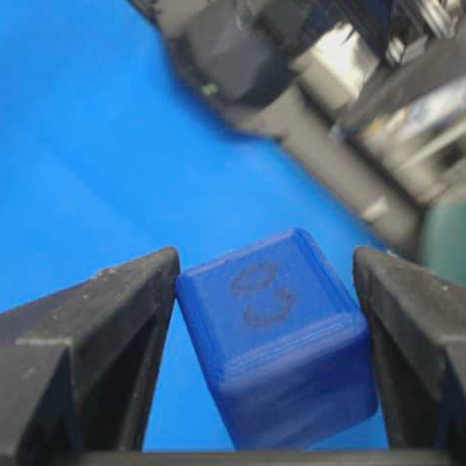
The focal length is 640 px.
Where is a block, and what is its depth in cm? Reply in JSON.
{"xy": [272, 338], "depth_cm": 13.0}
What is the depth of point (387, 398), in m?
0.128
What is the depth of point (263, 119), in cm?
71.6
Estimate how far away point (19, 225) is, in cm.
46.0
